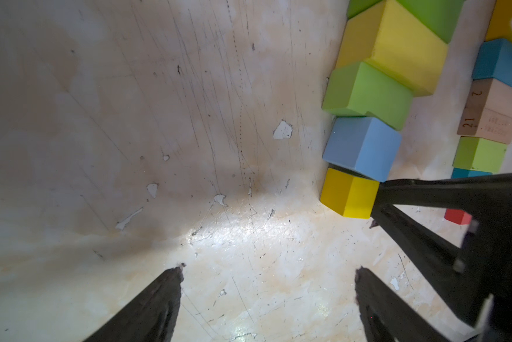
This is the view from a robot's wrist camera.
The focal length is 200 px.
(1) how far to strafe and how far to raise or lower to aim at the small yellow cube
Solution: The move is 54 millimeters right and 18 millimeters up.
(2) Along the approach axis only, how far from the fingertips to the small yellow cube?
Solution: About 42 millimeters along the axis.
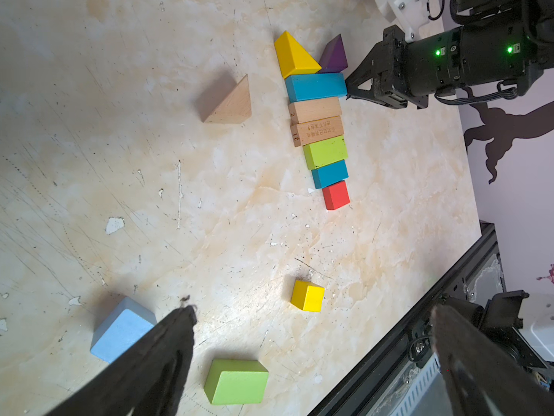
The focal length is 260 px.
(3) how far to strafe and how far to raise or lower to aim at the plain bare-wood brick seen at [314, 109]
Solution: The move is 8 millimeters right and 15 millimeters up.
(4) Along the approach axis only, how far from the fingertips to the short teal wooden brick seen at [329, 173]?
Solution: About 233 millimeters along the axis.
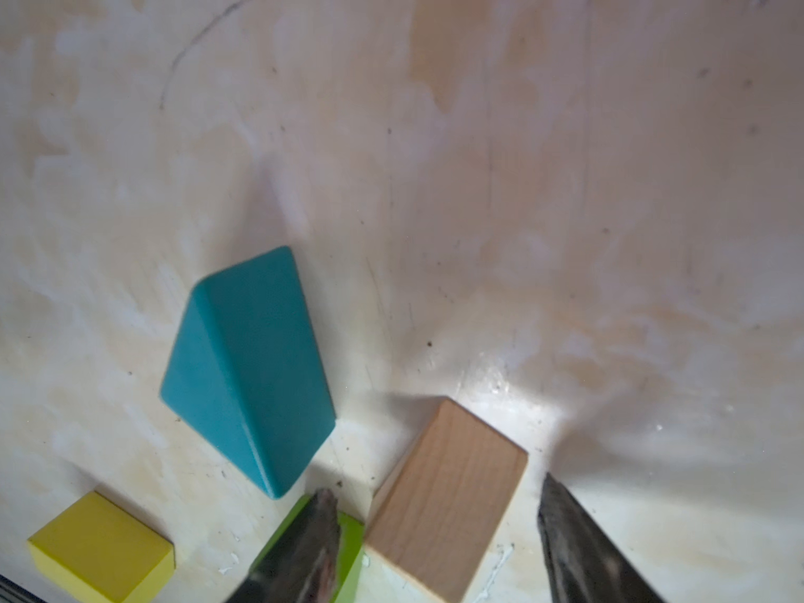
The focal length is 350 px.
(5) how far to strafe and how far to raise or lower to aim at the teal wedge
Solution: The move is 45 millimeters left and 37 millimeters up.
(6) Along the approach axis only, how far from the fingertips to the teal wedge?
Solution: About 5 millimeters along the axis.
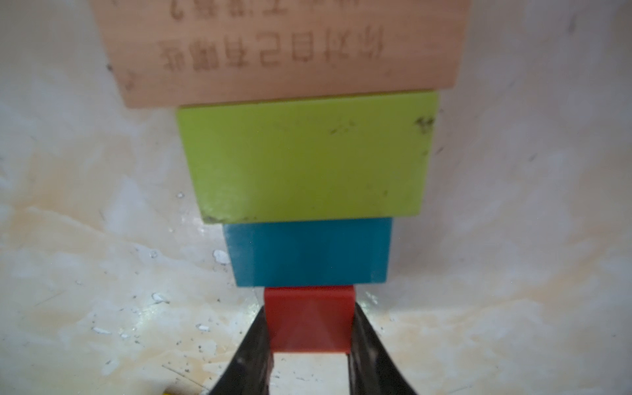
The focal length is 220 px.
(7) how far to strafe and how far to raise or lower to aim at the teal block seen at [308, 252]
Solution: The move is 1 millimeter left and 42 millimeters up.
